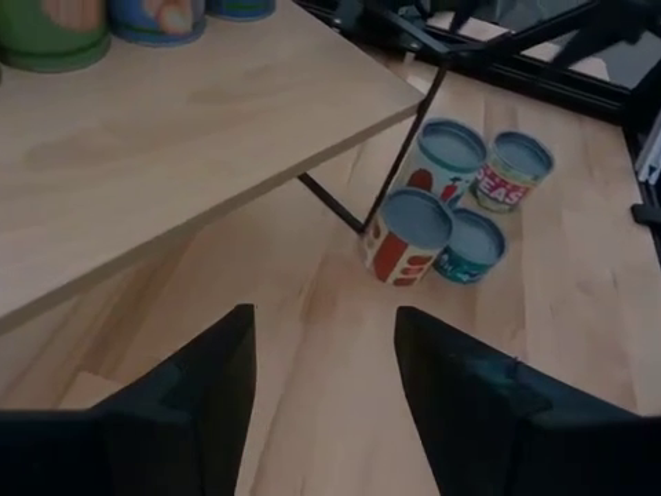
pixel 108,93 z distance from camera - 23.9 cm.
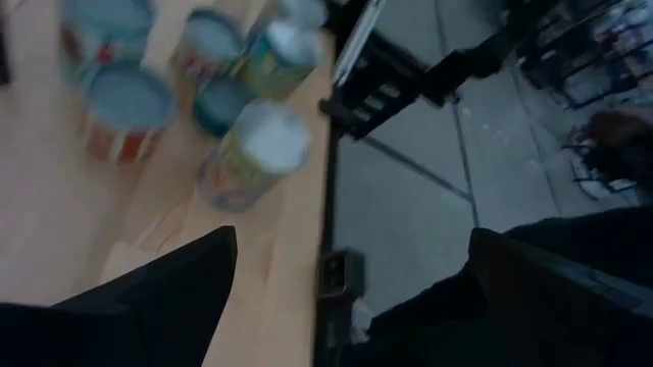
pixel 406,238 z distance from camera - 173.0 cm.
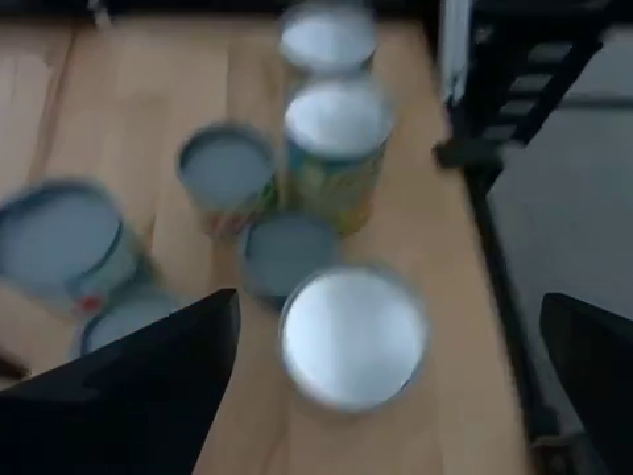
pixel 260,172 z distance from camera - 28.6 cm.
